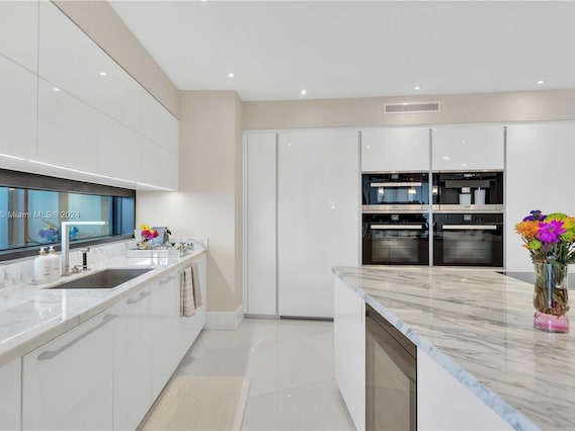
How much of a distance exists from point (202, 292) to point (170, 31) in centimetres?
251

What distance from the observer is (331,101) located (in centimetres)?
391

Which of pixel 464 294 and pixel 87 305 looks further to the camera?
pixel 464 294

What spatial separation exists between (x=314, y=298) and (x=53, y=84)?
325 centimetres

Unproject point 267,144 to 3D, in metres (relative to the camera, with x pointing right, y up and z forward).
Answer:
(-0.26, 0.91, 3.88)

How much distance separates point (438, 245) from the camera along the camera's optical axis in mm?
3795

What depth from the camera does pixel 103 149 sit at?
203 cm

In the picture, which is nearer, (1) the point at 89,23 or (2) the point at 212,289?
(1) the point at 89,23

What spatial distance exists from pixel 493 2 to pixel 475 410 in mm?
2626

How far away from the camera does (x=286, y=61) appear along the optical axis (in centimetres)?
294

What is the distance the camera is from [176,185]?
3.44 m

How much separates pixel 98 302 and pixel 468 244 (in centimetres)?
387

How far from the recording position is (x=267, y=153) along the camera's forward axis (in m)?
3.88

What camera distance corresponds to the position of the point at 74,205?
2441 millimetres

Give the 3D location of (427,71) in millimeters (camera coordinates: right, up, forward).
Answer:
(1431, 1479, 3211)

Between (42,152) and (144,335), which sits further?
(144,335)

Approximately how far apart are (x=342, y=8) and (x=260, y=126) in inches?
73.5

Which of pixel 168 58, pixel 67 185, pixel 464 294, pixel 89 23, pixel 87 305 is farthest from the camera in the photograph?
pixel 168 58

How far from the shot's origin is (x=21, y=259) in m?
1.80

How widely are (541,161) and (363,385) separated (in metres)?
3.62

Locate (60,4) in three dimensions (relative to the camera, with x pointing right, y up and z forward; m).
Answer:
(-1.24, 1.15, 1.62)

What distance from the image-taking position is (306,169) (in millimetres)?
3856

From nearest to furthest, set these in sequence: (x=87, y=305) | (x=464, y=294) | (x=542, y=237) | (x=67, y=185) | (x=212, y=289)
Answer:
(x=542, y=237) → (x=87, y=305) → (x=464, y=294) → (x=67, y=185) → (x=212, y=289)
